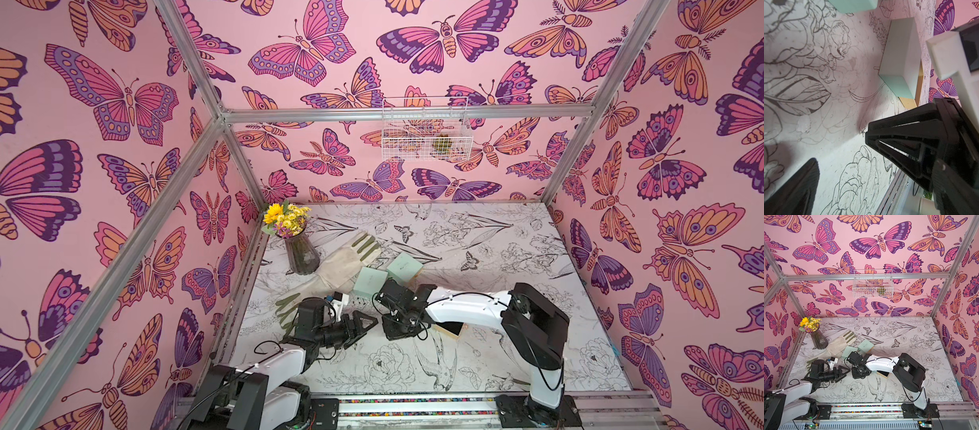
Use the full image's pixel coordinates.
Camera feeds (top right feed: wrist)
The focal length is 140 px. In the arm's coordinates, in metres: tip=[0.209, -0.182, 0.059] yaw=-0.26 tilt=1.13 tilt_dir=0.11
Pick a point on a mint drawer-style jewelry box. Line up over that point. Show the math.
Mint drawer-style jewelry box: at (900, 56)
Where the gripper would land: (820, 146)
Offset right in the picture ≈ 0.117 m
Offset up in the picture ≈ 0.075 m
Picture right, in the arm's axes = (cos(yaw), sin(yaw)) = (cos(-0.26), sin(-0.26)) = (0.966, -0.257)
Picture up, in the arm's axes = (-sin(yaw), cos(yaw)) = (0.257, 0.966)
Move = offset right × picture right + offset up × picture up = 0.117 × (0.966, -0.257) + 0.075 × (0.257, 0.966) = (0.132, 0.042) m
New position = tip + move = (0.209, -0.182) + (0.132, 0.042) = (0.341, -0.140) m
Distance to move = √(0.132² + 0.042²) = 0.139 m
Lined up to begin with (within 0.02 m)? 0.139 ≥ 0.02, so no
